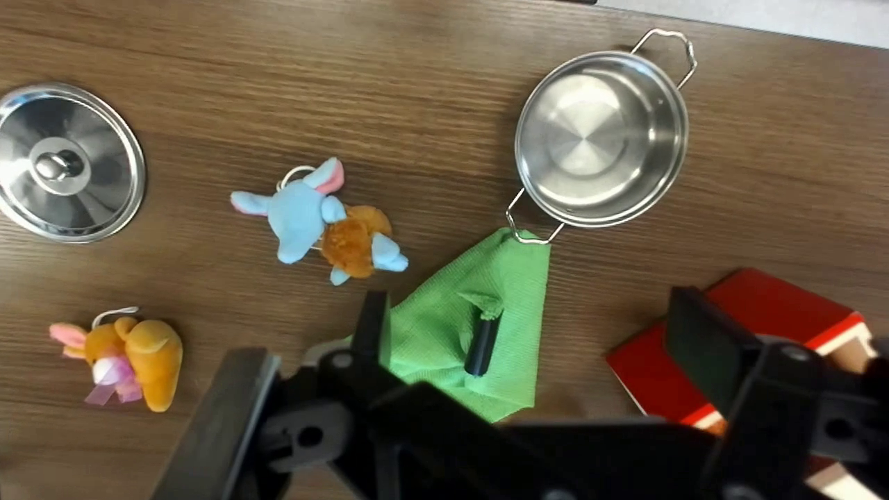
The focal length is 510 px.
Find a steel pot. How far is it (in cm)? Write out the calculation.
Position in the image: (590, 142)
Endpoints: (582, 54), (638, 214)
Size in pixels = sqrt((638 - 582)^2 + (214 - 54)^2) = 170 px
Actual size ≈ 10.0 cm
Depth = focal length * actual size / size in pixels = 510 * 10.0 / 170 = 30.0 cm
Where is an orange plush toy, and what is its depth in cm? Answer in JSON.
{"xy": [156, 361], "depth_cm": 32.5}
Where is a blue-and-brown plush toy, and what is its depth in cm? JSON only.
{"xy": [299, 216], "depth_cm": 29.8}
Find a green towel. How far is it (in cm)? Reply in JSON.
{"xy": [517, 347], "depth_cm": 32.9}
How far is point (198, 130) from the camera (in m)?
0.313
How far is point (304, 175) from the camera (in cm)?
32.2
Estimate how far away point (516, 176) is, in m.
0.327
